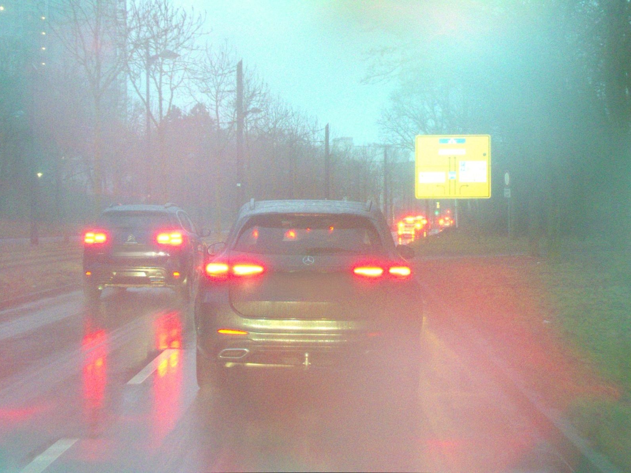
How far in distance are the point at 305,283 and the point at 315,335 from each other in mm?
404

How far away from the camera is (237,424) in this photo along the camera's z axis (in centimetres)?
1006

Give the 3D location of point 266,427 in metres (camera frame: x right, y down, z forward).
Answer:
(-0.36, 1.42, 10.10)

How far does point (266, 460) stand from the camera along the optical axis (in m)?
10.0

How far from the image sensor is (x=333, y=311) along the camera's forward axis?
33.3ft

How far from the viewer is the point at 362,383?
396 inches

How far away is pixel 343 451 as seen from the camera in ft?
33.0

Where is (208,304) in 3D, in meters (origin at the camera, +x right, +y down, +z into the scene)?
(-0.80, 0.51, 10.14)

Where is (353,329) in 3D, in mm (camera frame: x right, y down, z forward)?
(282, 693, 10137)

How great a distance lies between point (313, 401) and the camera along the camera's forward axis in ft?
33.2

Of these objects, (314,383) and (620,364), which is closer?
(314,383)

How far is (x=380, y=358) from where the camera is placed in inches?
398

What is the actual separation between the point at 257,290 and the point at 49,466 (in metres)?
2.55

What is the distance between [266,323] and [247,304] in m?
0.20

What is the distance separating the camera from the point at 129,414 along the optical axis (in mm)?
10033

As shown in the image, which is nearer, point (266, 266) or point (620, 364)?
point (266, 266)

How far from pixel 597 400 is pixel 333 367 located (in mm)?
1942

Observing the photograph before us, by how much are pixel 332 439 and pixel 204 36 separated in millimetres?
35022

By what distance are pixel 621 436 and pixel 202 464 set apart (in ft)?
8.24

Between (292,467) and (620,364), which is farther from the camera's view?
(620,364)

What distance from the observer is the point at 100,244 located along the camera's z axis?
22099 mm
